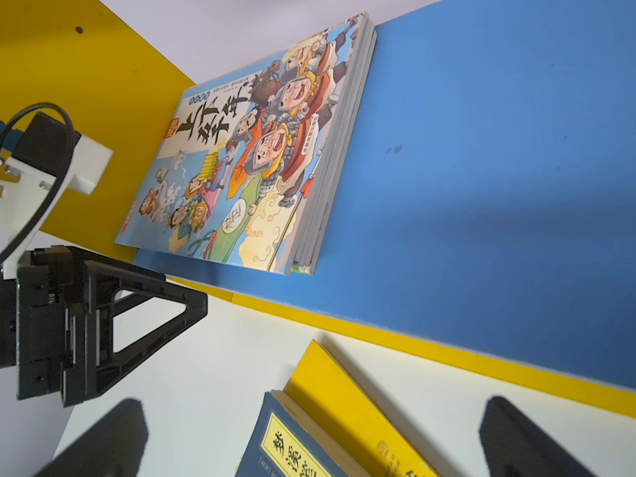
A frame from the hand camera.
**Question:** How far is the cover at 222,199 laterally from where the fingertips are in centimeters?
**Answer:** 6.3 cm left

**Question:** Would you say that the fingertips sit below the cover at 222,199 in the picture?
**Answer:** yes

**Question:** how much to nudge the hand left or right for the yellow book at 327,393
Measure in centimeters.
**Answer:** 1.6 cm right

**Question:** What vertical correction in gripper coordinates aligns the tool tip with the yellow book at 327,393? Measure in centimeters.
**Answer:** 18.4 cm down

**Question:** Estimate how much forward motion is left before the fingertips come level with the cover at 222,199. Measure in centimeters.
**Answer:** 16.9 cm

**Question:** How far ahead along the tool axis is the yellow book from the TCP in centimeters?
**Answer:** 15.6 cm

